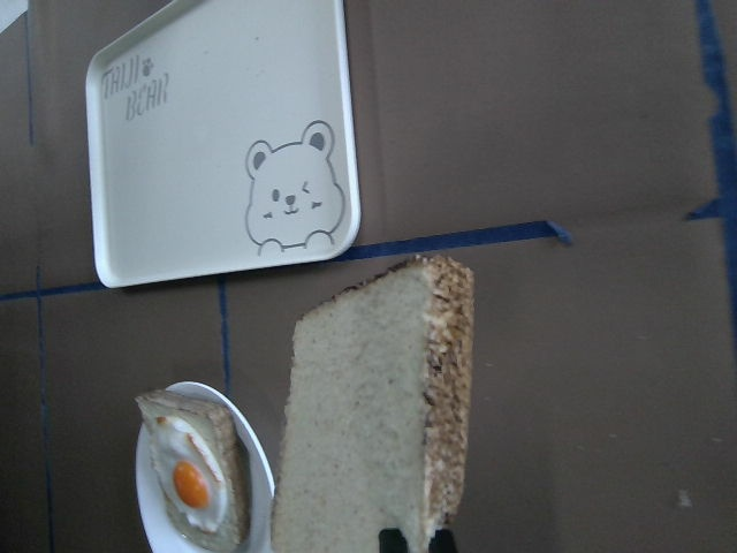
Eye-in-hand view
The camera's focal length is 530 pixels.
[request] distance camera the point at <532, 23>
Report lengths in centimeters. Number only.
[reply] 32.1
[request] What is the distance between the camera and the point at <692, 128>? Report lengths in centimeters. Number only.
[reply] 27.4
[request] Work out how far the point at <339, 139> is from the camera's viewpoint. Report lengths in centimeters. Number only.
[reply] 38.1
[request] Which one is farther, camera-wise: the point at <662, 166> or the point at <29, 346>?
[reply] point at <29, 346>
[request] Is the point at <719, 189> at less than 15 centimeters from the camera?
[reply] no
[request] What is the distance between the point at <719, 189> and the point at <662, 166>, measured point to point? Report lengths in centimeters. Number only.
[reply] 3.0
